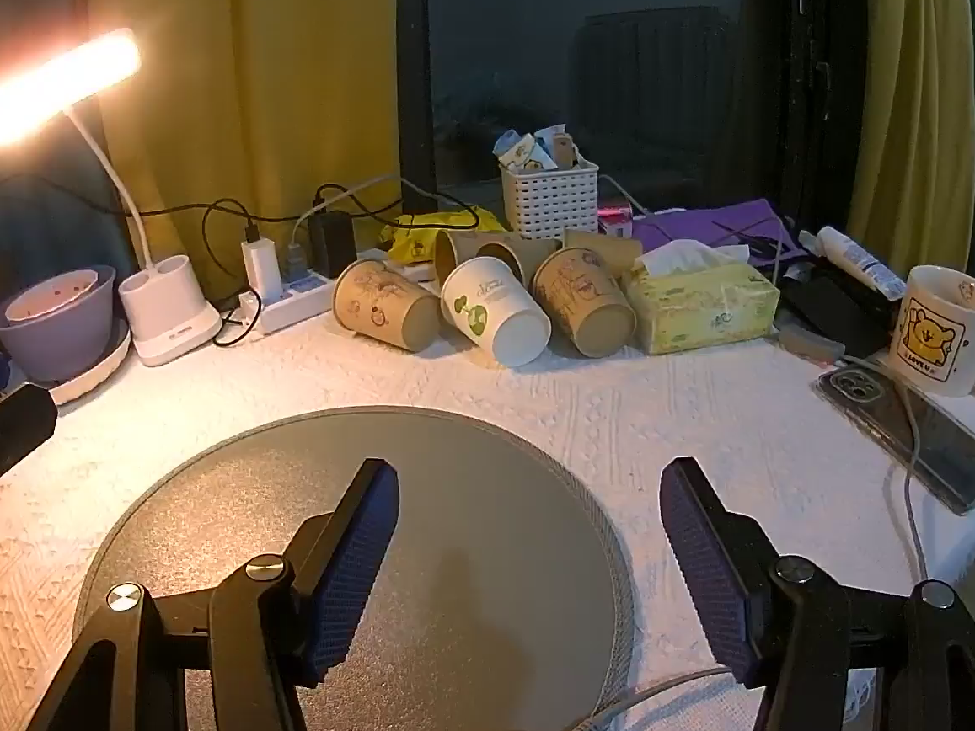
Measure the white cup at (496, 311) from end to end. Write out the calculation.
True size ≈ 10.1 cm
Edges: (454, 269), (539, 354)
Size in the image = √((539 - 454)² + (354 - 269)²) = 120 px
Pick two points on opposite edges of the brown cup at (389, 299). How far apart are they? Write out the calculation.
True size ≈ 5.8 cm
Edges: (376, 338), (398, 275)
Size in the image = √((398 - 376)² + (338 - 275)²) = 67 px
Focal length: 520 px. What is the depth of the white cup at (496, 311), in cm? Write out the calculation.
Distance = focal length · true size / size in the image = 520 · 10.1 / 120 = 43.8 cm
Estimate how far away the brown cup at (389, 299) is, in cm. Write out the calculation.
Distance = focal length · true size / size in the image = 520 · 5.8 / 67 = 45.0 cm
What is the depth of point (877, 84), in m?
0.755
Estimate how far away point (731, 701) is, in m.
0.166
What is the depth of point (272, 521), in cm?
26.4
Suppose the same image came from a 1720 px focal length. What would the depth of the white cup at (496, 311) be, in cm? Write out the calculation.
Distance = focal length · true size / size in the image = 1720 · 10.1 / 120 = 144.8 cm
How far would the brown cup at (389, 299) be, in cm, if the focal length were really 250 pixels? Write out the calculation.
Distance = focal length · true size / size in the image = 250 · 5.8 / 67 = 21.6 cm
